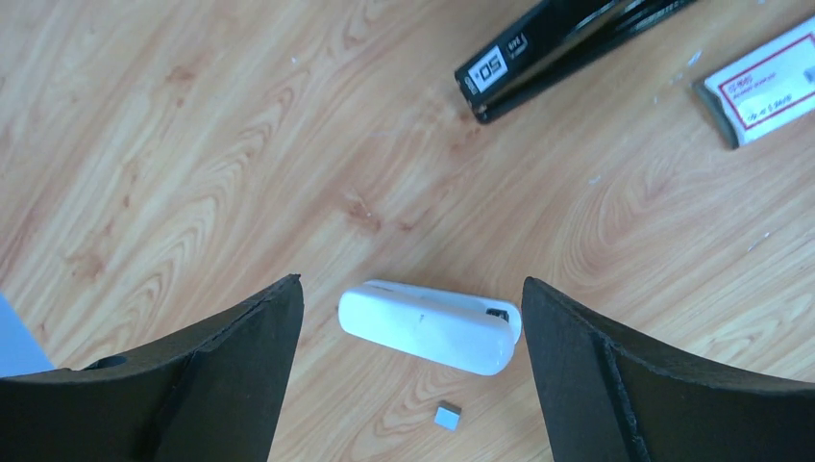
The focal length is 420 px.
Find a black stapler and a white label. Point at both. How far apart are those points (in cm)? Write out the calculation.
Black stapler: at (570, 31), depth ~ 19.0 cm
White label: at (487, 69), depth ~ 21.4 cm
Difference across the image ~ 3.5 cm
Depth difference = 21.4 - 19.0 = 2.4 cm
Straight-line distance = sqrt(difference across the image**2 + depth difference**2) = sqrt(3.5**2 + 2.4**2) = 4.2 cm
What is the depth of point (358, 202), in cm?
28.0
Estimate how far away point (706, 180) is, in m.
0.222
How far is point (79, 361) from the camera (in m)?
0.370
